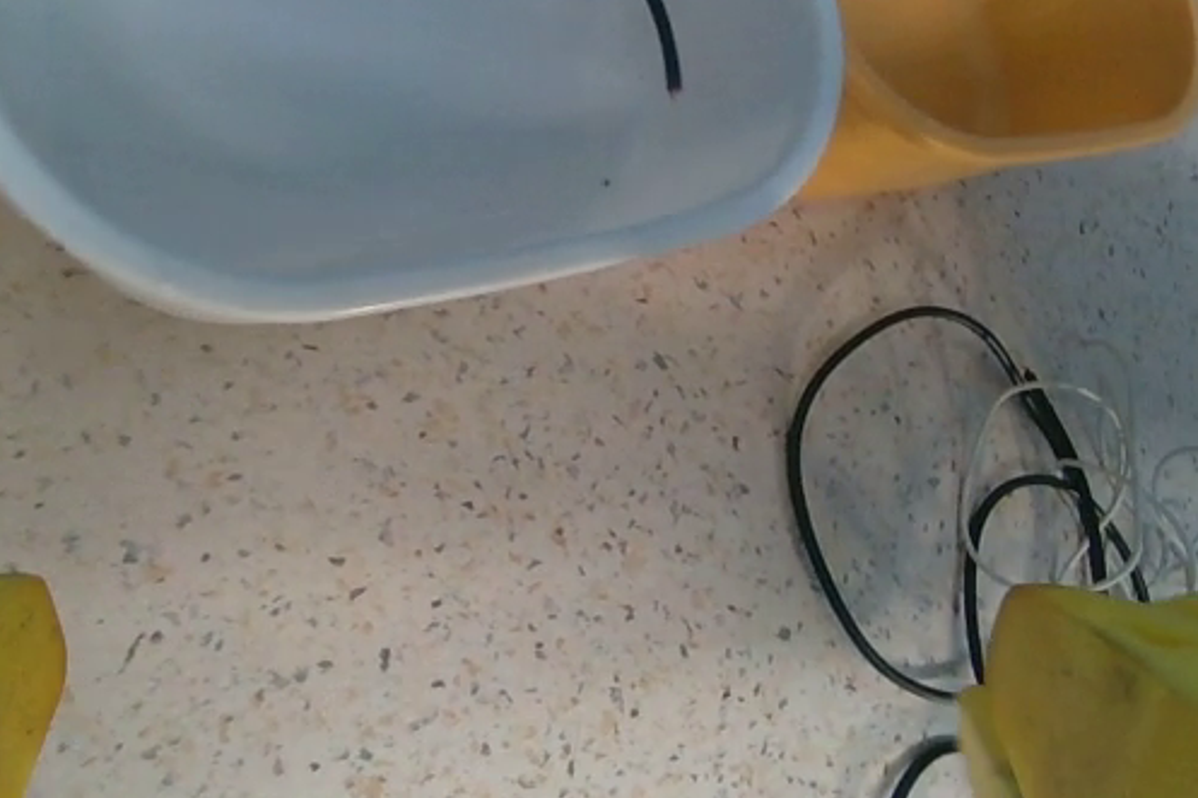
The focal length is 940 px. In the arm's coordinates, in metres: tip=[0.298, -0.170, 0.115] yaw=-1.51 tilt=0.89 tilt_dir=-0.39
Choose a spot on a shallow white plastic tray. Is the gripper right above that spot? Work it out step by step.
Shallow white plastic tray: pixel (367, 87)
Where the gripper would land: (271, 608)
Error right in the picture ≈ 0.011 m
Error up in the picture ≈ 0.113 m
Picture right, in the arm's axes = (cos(yaw), sin(yaw)) = (cos(-1.51), sin(-1.51)) = (0.061, -0.998)
Picture up, in the arm's axes = (-sin(yaw), cos(yaw)) = (0.998, 0.061)
Move = error right × picture right + error up × picture up = 0.011 × (0.061, -0.998) + 0.113 × (0.998, 0.061) = (0.113, -0.004) m
Goal = tip + move = (0.298, -0.170) + (0.113, -0.004) = (0.411, -0.174) m
Length of the move = √(0.113² + (-0.004)²) = 0.113 m
Lined up (within 0.02 m)? 0.113 ≥ 0.02, so no
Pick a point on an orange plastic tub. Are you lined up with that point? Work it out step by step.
Orange plastic tub: pixel (1020, 13)
Where the gripper would land: (271, 608)
Error right in the picture ≈ 0.225 m
Error up in the picture ≈ 0.185 m
Picture right, in the arm's axes = (cos(yaw), sin(yaw)) = (cos(-1.51), sin(-1.51)) = (0.061, -0.998)
Picture up, in the arm's axes = (-sin(yaw), cos(yaw)) = (0.998, 0.061)
Move = error right × picture right + error up × picture up = 0.225 × (0.061, -0.998) + 0.185 × (0.998, 0.061) = (0.198, -0.213) m
Goal = tip + move = (0.298, -0.170) + (0.198, -0.213) = (0.496, -0.383) m
Length of the move = √(0.198² + (-0.213)²) = 0.291 m
Lined up (within 0.02 m)? 0.291 ≥ 0.02, so no
